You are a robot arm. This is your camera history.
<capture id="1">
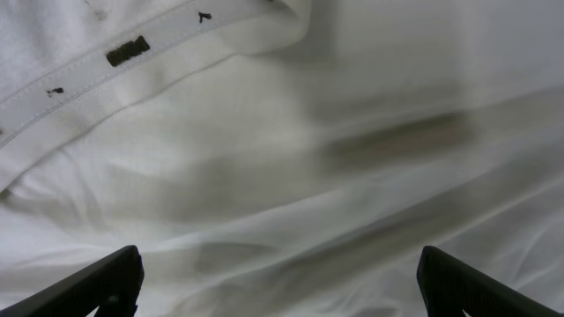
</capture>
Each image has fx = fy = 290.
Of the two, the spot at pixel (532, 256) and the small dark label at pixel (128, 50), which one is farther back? spot at pixel (532, 256)
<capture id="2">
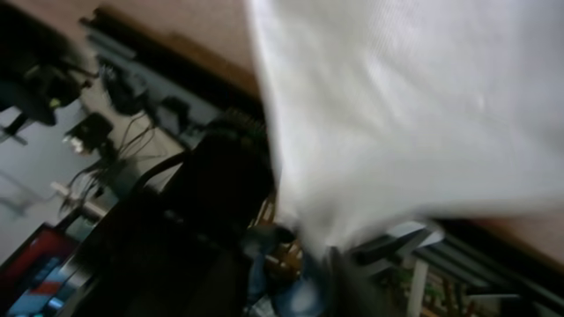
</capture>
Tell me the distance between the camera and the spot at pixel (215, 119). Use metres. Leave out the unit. 0.203
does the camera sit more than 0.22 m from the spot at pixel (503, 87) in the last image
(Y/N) N.
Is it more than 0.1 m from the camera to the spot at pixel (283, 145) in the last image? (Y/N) Y.
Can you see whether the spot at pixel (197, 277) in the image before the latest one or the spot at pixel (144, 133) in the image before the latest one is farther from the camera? spot at pixel (197, 277) in the image before the latest one
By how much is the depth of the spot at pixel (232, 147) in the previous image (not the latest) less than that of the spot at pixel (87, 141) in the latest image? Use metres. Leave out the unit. 2.549
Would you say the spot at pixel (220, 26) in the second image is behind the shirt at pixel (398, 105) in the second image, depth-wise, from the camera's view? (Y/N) Y.
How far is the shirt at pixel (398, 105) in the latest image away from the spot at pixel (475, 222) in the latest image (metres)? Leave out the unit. 0.124
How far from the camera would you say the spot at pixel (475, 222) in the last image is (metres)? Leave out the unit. 0.204
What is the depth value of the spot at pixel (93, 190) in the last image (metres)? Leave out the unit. 1.422
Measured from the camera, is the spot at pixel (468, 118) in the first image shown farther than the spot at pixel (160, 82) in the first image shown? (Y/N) Y.
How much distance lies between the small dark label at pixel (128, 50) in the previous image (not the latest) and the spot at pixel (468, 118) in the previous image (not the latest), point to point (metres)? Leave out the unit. 0.141
